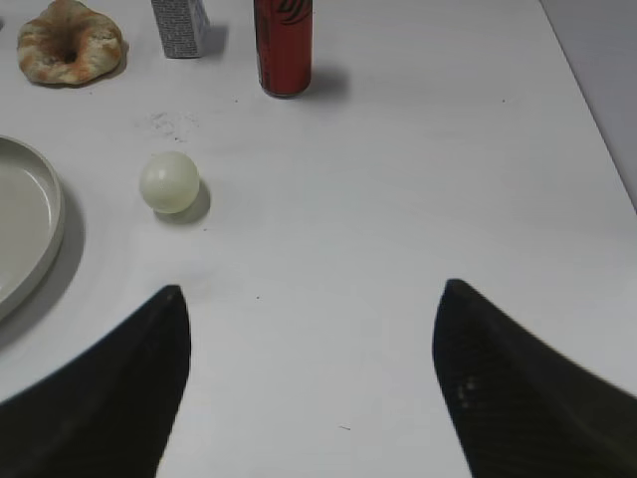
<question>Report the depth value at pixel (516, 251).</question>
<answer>About 0.389m from the camera.</answer>
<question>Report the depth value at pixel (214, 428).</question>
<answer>About 0.319m from the camera.</answer>
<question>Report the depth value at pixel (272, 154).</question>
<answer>About 0.471m from the camera.</answer>
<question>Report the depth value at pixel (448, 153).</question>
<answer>About 0.458m from the camera.</answer>
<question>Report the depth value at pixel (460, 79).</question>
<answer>About 0.522m from the camera.</answer>
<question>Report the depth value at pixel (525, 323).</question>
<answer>About 0.353m from the camera.</answer>
